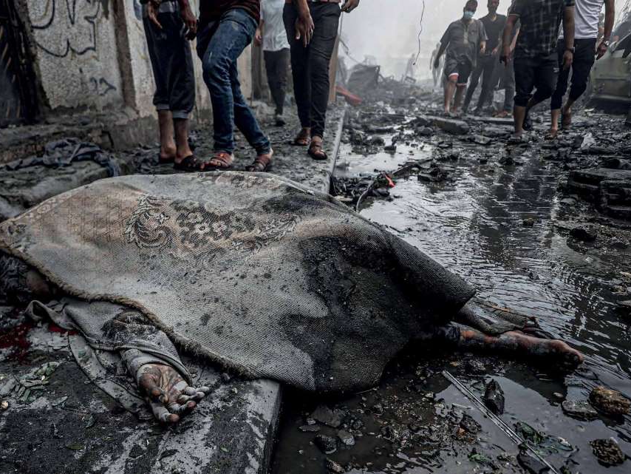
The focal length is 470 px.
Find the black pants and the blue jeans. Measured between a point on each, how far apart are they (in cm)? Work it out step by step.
Black pants: at (575, 70), depth ≈ 459.5 cm
Blue jeans: at (226, 80), depth ≈ 250.5 cm
Gap across the image ≈ 335.7 cm
Depth gap = 459.5 − 250.5 = 209.0 cm
Total distance = √(gap across the image² + depth gap²) = √(335.7² + 209.0²) = 395.4 cm
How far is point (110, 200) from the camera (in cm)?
158.8
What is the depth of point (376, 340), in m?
1.287
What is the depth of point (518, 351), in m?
1.358
